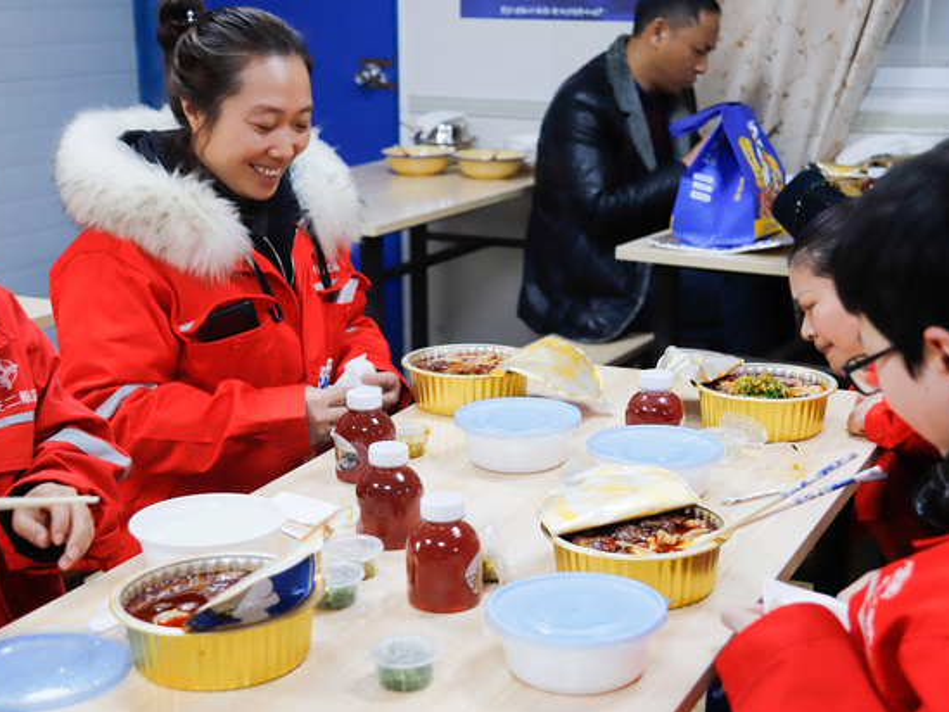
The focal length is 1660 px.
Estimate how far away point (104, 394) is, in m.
2.132
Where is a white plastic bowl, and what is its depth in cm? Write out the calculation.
Pixel: (576, 629)
Edges: (493, 629), (656, 629)
Apparent span = 656 - 493 = 163 px
Real span: about 14.6 cm
Distance = focal length * real span / apparent span = 1660 * 14.6 / 163 = 148.7 cm
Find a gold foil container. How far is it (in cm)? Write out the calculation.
Pixel: (213, 647)
Edges: (111, 612), (310, 645)
Apparent span = sqrt((310 - 111)^2 + (645 - 612)^2) = 202 px
Real span: about 18.1 cm
Distance = focal length * real span / apparent span = 1660 * 18.1 / 202 = 148.7 cm
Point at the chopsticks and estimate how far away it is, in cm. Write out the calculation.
Pixel: (787, 505)
Edges: (687, 545), (882, 469)
Apparent span = sqrt((882 - 687)^2 + (545 - 469)^2) = 209 px
Real span: about 20.9 cm
Distance = focal length * real span / apparent span = 1660 * 20.9 / 209 = 166.0 cm
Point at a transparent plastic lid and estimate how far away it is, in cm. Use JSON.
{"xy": [35, 673], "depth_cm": 151.3}
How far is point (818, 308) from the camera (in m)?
2.137
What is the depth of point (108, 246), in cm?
218.1
